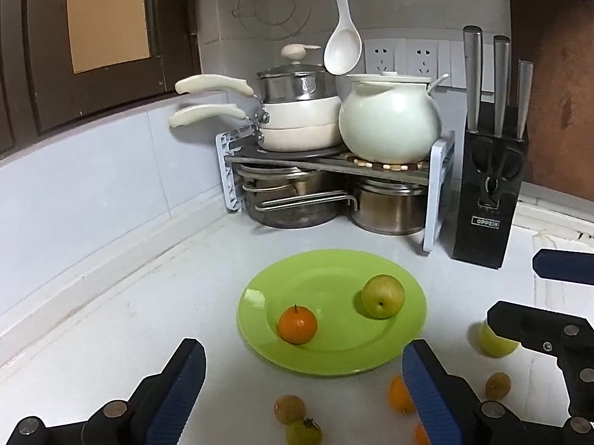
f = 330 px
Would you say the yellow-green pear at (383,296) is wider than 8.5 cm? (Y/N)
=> N
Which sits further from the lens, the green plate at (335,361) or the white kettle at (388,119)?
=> white kettle
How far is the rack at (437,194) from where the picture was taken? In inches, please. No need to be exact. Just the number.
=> 16
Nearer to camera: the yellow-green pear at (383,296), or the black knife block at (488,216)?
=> yellow-green pear
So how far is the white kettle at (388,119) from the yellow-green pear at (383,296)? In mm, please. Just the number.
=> 234
